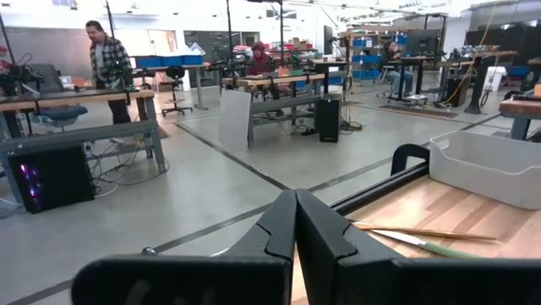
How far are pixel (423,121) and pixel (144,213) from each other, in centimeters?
The distance is about 422.7 cm.

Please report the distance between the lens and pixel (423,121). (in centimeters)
The camera is 438.9 cm from pixel (423,121).

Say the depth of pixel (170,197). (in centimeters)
Around 242.6 cm.

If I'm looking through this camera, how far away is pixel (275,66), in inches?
The depth is 149.7 in.

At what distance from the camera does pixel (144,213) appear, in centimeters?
I'd estimate 218.9 cm.

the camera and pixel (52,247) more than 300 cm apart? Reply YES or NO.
NO.

